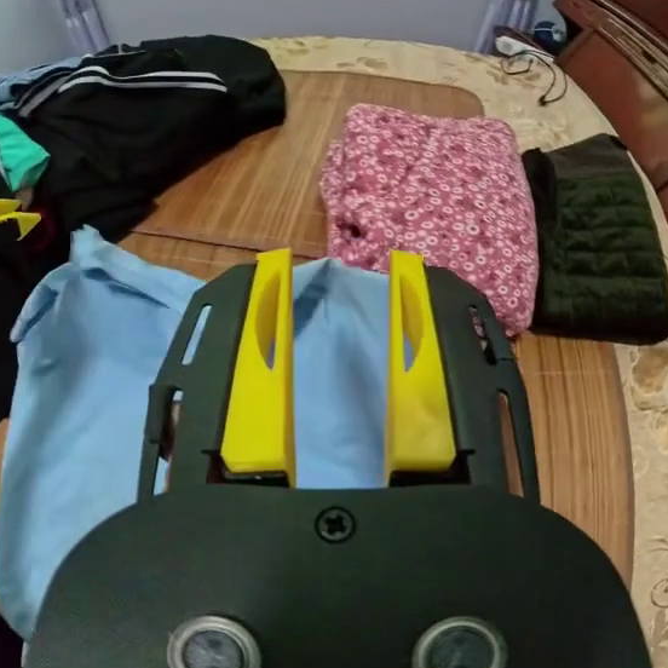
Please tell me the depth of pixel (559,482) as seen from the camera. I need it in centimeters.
around 38.2cm

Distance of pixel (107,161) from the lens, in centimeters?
around 45.8cm

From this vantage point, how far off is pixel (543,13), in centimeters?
around 85.3cm

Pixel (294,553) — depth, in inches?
around 1.9in

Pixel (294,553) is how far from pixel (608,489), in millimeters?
around 542mm

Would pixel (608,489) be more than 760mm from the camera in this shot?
no

